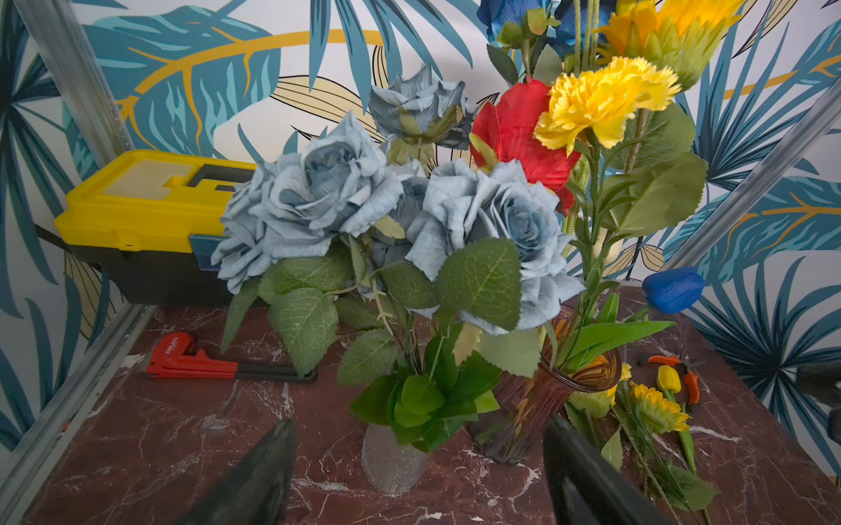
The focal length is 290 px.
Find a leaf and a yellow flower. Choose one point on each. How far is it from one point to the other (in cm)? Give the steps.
Leaf: at (302, 314), depth ≈ 15.8 cm
Yellow flower: at (597, 99), depth ≈ 15.6 cm
Difference in the image plane ≈ 19.0 cm
Depth difference = 15.8 − 15.6 = 0.2 cm
Straight-line distance = √(difference in the image plane² + depth difference²) = √(19.0² + 0.2²) = 19.0 cm
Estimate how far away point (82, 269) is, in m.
0.430
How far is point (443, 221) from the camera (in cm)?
13.5
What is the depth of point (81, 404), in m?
0.375
